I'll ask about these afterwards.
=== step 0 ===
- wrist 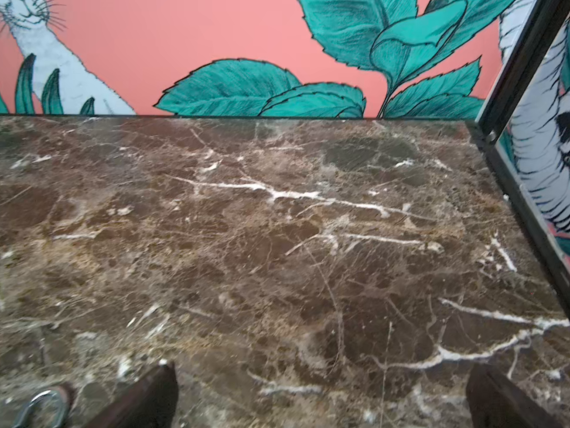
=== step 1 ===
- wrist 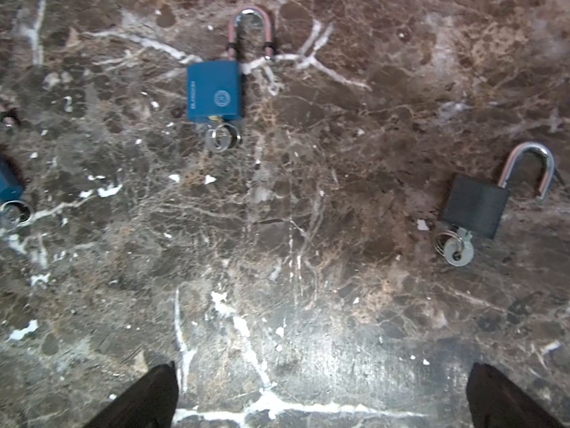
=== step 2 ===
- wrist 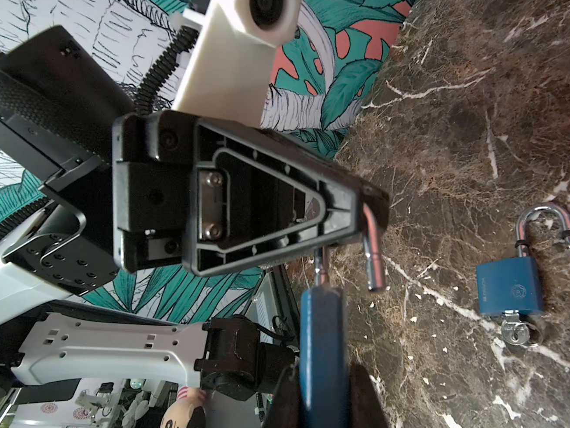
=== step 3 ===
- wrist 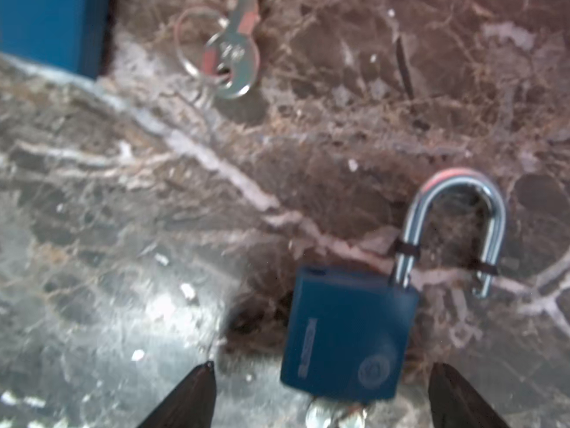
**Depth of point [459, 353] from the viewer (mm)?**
around 96mm

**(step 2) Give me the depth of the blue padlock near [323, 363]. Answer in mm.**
around 75mm

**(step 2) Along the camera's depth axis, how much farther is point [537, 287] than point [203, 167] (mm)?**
around 60mm

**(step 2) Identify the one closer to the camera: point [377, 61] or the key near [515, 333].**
the key near [515, 333]

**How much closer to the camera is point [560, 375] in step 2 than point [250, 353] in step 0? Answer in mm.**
77mm

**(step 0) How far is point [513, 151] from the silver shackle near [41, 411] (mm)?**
around 601mm

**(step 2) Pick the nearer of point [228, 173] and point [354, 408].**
point [354, 408]

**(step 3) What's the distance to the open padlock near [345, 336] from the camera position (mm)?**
around 84mm

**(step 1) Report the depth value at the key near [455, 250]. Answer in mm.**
around 161mm

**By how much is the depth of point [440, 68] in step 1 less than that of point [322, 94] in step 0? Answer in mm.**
290mm

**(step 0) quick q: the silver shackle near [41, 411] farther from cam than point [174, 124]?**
no

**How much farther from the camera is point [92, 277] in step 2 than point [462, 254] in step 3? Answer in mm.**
135mm

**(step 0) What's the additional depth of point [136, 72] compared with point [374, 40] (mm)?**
around 71mm

